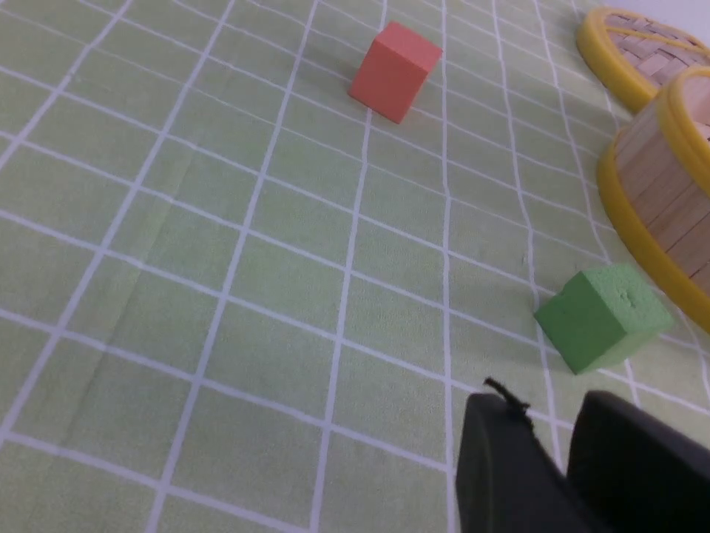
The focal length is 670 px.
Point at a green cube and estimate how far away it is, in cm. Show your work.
Position in the image: (602, 318)
Edges: (556, 349), (648, 282)
Size in pixels = sqrt((648 - 556)^2 + (349 - 282)^2) = 114 px
True size: about 5.1 cm
Depth = focal length * true size / size in pixels = 670 * 5.1 / 114 = 30.0 cm
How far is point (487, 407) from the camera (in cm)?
10.7
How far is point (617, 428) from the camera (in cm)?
10.1
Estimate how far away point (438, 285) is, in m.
0.324
